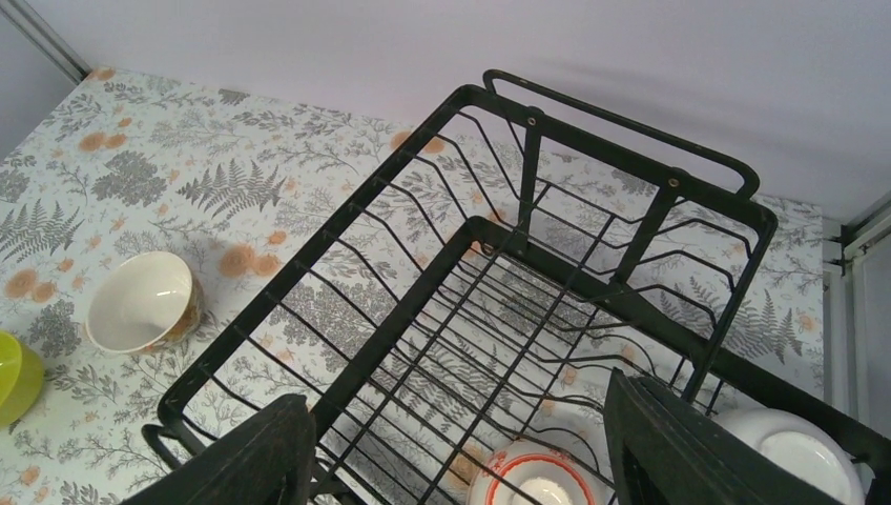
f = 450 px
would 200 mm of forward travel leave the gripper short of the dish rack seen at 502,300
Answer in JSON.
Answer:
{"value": true}
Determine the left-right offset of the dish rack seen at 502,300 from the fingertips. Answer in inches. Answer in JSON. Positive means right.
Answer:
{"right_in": 1.9}
